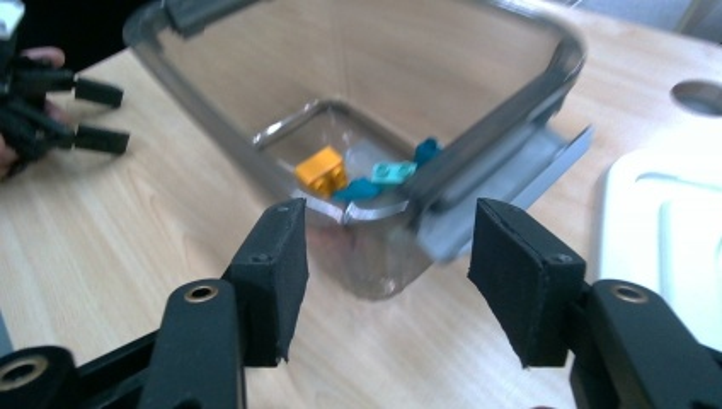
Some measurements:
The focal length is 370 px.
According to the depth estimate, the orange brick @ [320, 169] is 26.6 cm from the camera.
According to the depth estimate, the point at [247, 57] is 30.4 cm from the camera.
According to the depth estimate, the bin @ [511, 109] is 14.7 cm from the camera.
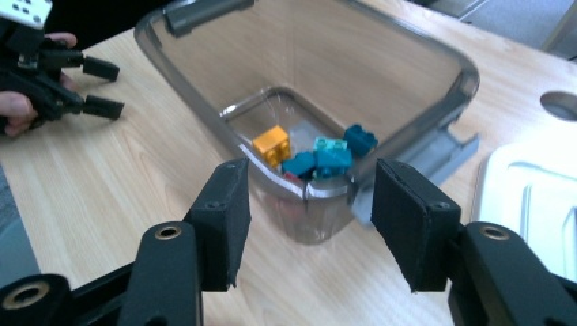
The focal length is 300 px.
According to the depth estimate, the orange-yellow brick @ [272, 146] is 28.2 cm from the camera.
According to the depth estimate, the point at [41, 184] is 31.7 cm from the camera.
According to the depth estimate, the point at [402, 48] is 22.7 cm from the camera.
